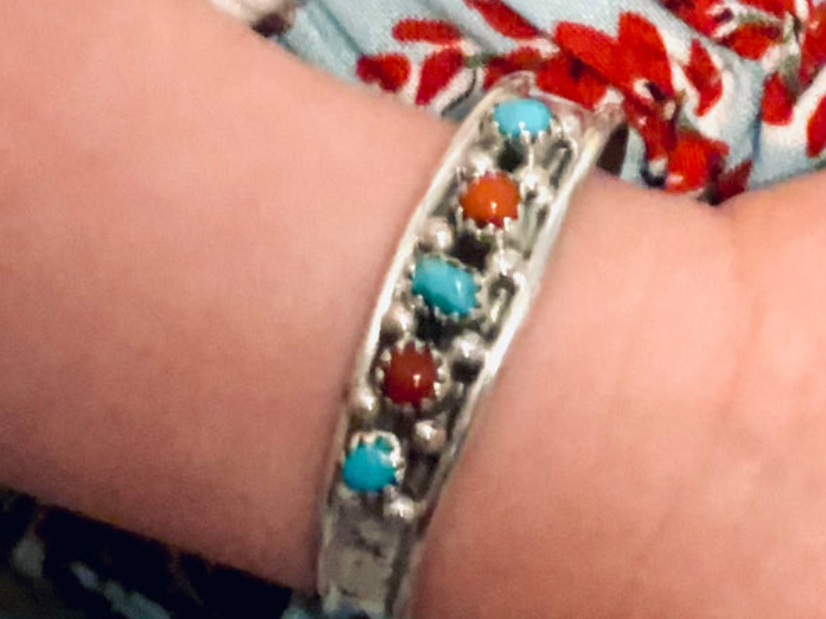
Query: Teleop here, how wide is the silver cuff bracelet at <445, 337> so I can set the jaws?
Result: 10 mm
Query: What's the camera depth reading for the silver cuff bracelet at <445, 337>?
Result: 135 mm
